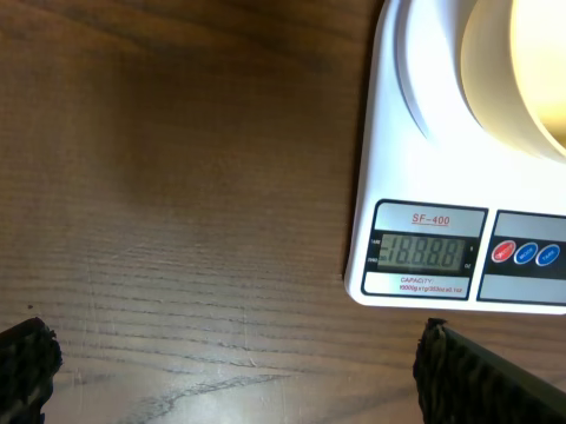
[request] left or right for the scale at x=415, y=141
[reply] Right
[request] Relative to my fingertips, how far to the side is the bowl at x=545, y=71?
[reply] Right by 15.4 cm
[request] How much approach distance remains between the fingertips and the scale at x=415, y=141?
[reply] Roughly 12.9 cm
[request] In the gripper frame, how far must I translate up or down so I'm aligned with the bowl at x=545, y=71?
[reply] Up by 5.2 cm
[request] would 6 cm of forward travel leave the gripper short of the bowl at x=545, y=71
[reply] Yes
